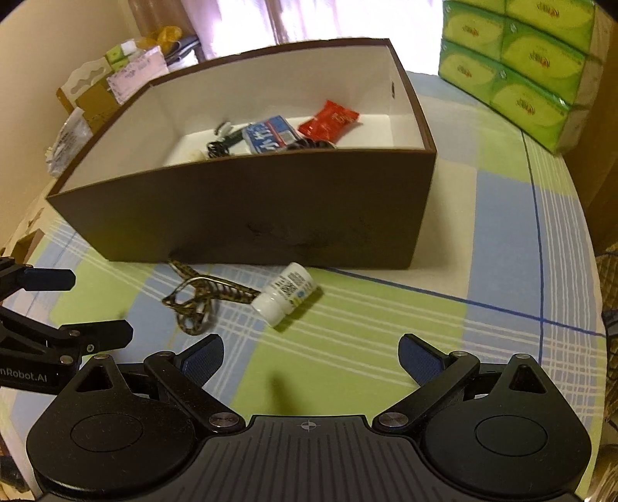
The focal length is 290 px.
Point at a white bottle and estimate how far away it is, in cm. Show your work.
Position in the image: (292, 285)
Opposite edges: (261, 316), (307, 272)
Apparent size = √((307 - 261)² + (316 - 272)²) = 64 px
True size ≈ 4.5 cm
Distance = focal length × true size / apparent size = 290 × 4.5 / 64 = 20.4 cm
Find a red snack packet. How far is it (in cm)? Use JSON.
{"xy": [327, 126], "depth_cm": 30.2}
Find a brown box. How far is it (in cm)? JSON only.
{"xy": [350, 204], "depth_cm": 16.3}
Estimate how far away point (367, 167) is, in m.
0.137
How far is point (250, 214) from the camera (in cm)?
18.3
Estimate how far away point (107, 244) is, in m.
0.245
